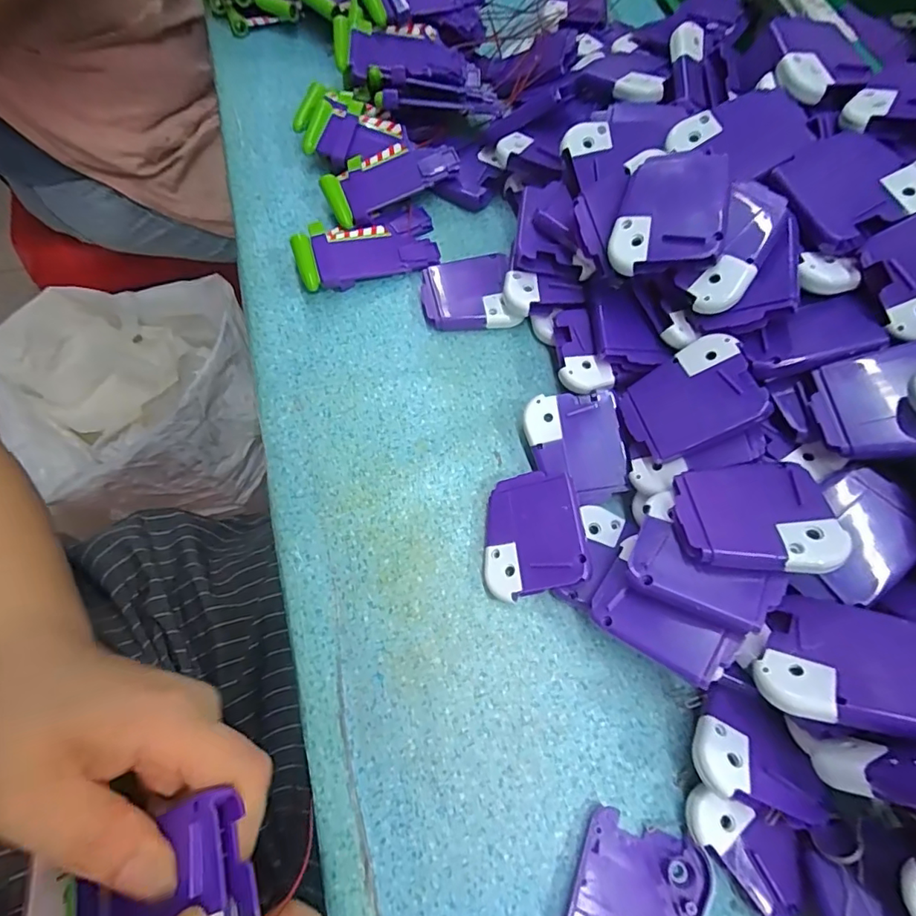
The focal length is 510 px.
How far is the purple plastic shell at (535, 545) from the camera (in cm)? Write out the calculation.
Endpoints: (535, 471), (535, 594)
Real size ≈ 6.3 cm
Apparent size = 594 - 471 = 123 px
Depth = focal length * real size / apparent size = 510 * 6.3 / 123 = 26.1 cm
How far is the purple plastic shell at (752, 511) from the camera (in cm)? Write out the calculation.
Endpoints: (676, 524), (849, 533)
Real size ≈ 7.6 cm
Apparent size = sqrt((849 - 676)^2 + (533 - 524)^2) = 173 px
Depth = focal length * real size / apparent size = 510 * 7.6 / 173 = 22.4 cm
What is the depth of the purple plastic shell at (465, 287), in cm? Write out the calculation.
Endpoints: (424, 316), (523, 316)
Real size ≈ 6.3 cm
Apparent size = 523 - 424 = 99 px
Depth = focal length * real size / apparent size = 510 * 6.3 / 99 = 32.5 cm
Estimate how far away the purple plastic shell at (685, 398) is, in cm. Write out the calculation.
Endpoints: (628, 432), (747, 364)
Real size ≈ 6.8 cm
Apparent size = sqrt((747 - 628)^2 + (432 - 364)^2) = 137 px
Depth = focal length * real size / apparent size = 510 * 6.8 / 137 = 25.3 cm
